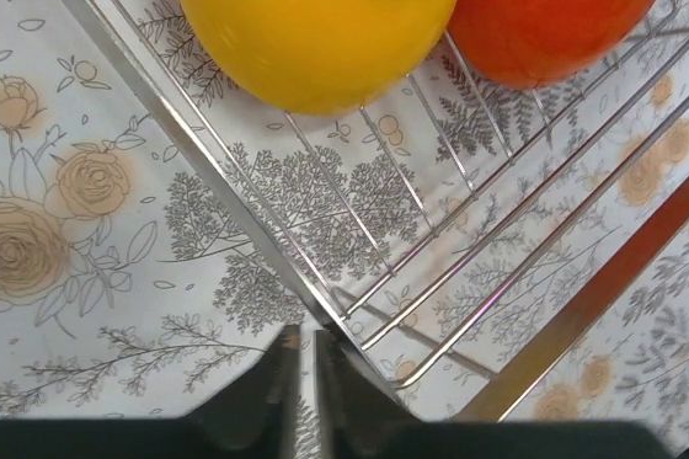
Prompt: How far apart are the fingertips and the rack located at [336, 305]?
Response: The gap is 98 millimeters.

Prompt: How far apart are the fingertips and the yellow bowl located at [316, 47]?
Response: The gap is 95 millimeters.

